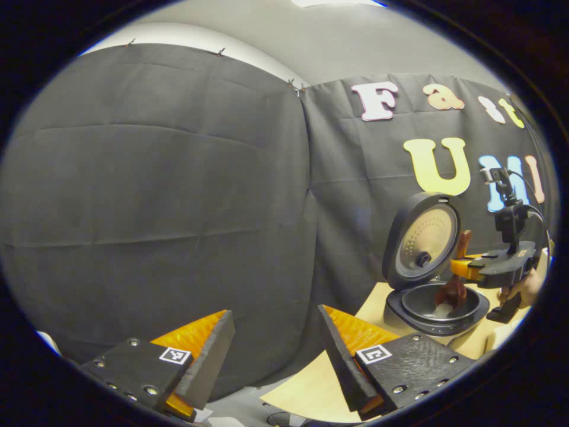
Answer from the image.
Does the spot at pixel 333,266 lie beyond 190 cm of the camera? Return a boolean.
false

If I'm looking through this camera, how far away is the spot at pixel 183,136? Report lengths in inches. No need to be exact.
roughly 21 in

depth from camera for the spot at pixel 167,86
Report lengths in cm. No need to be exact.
roughly 45 cm

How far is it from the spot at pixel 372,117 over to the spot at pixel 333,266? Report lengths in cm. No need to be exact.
roughly 99 cm

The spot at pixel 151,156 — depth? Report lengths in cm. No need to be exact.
roughly 45 cm

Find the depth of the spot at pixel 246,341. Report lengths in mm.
roughly 629 mm

